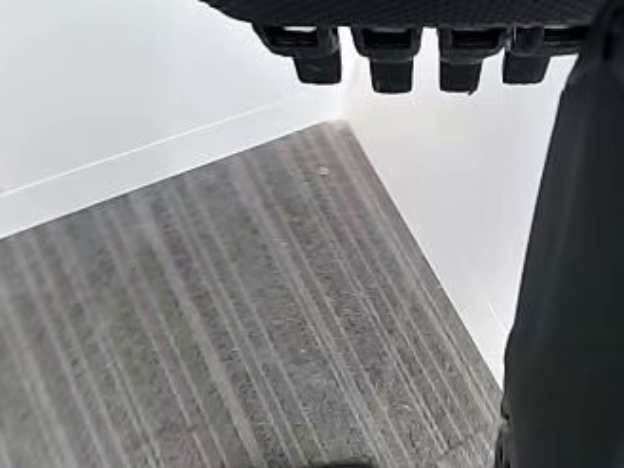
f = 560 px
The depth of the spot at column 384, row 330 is 69.3cm.
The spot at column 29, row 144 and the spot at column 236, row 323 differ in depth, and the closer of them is the spot at column 29, row 144.
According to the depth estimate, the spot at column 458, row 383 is 68.1cm from the camera.
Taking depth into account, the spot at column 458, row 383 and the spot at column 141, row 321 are 36.9cm apart.
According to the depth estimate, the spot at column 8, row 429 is 64.9cm from the camera.
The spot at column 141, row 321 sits 68.4cm from the camera.
